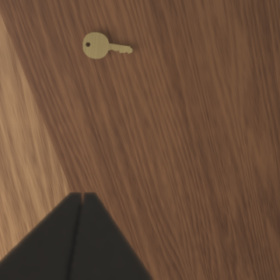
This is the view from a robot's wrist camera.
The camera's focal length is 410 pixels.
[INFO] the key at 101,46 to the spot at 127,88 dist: 0.045 m
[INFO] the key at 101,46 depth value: 0.354 m
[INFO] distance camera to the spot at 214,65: 0.370 m
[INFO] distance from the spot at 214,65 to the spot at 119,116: 0.098 m
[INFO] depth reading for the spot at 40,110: 0.377 m
